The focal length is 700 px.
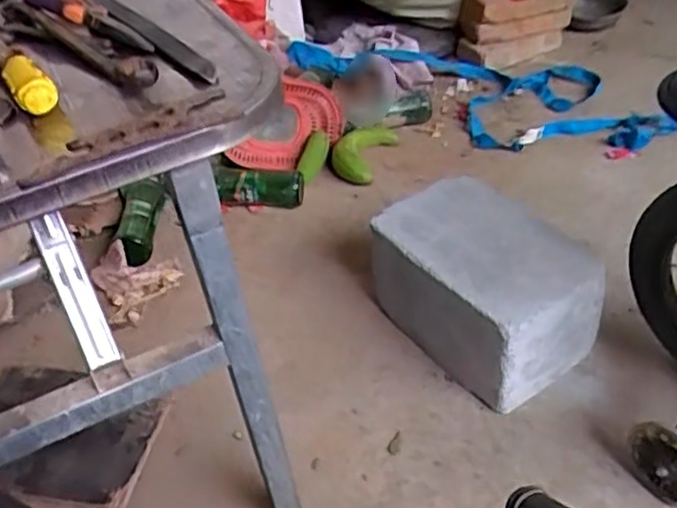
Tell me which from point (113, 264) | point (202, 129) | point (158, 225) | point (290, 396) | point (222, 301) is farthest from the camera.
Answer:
point (158, 225)

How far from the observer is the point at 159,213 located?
54.19 inches

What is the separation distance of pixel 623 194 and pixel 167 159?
972 mm

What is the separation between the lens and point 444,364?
3.528ft

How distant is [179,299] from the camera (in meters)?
1.294

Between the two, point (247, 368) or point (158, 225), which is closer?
point (247, 368)

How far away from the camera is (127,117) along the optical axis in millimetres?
576

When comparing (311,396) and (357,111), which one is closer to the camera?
(311,396)

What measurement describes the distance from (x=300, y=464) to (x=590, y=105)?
903mm

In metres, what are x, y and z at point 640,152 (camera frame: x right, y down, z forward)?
(0.559, -0.187, 1.292)

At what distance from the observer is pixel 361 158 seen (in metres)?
1.415

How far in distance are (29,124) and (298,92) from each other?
822 millimetres

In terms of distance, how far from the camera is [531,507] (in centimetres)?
40.1

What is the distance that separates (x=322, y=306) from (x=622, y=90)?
27.90 inches

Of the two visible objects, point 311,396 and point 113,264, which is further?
point 113,264

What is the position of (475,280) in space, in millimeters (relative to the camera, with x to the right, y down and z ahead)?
(181, 35, 924)

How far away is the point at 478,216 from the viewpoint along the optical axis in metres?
1.013

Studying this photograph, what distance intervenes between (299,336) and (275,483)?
0.338m

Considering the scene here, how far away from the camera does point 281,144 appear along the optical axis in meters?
1.406

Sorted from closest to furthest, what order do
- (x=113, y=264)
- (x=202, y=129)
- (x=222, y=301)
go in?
(x=202, y=129), (x=222, y=301), (x=113, y=264)

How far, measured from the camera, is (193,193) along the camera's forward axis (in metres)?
0.589

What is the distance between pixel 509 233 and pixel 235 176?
0.586 metres

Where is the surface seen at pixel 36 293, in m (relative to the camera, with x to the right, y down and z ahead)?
(-0.521, 0.068, 1.204)
